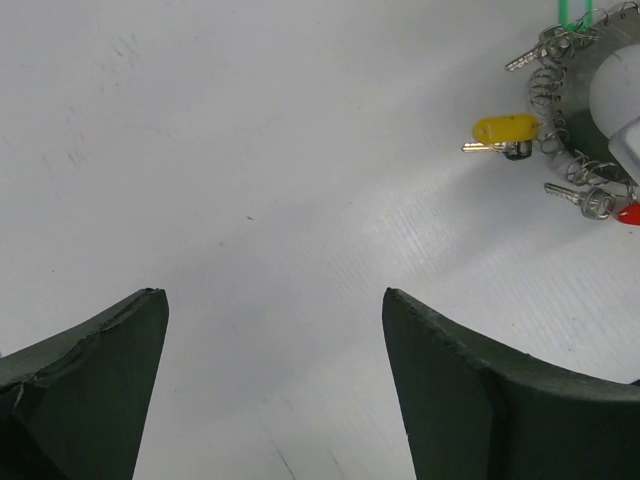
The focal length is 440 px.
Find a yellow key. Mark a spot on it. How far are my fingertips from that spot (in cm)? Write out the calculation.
Where the fingertips would meet: at (272, 297), depth ≈ 14.9 cm
Yellow key: at (510, 129), depth ≈ 35.1 cm
Ahead = object depth - fingertip depth = 35.1 - 14.9 = 20.2 cm
Right of the fingertips ≈ 19.2 cm
Down from the fingertips ≈ -11.1 cm
Distance = sqrt(ahead^2 + right^2 + down^2) = sqrt(20.2^2 + 19.2^2 + (-11.1)^2) = 30.0 cm
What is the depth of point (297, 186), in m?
0.39
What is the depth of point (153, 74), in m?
0.41
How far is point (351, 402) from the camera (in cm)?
38.3
